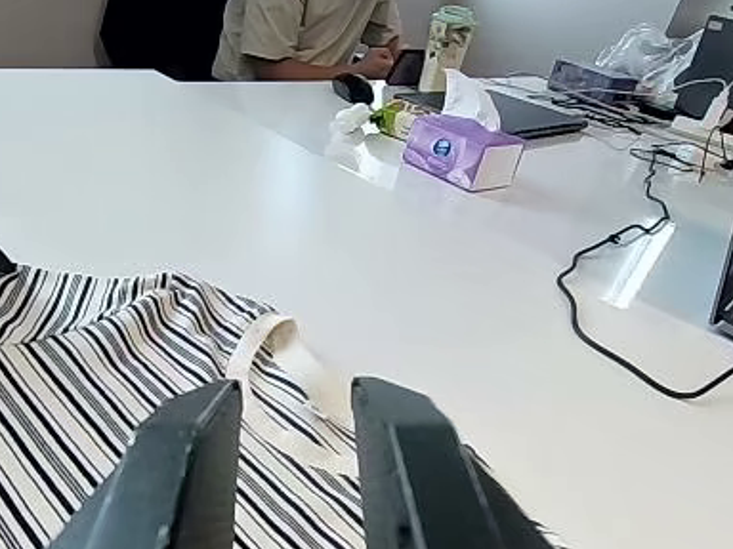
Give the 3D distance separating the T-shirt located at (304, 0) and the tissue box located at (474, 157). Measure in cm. Approximately 84.4 cm
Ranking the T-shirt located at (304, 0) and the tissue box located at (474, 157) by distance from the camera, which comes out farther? The T-shirt
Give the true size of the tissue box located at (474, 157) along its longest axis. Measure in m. Approximately 0.148 m
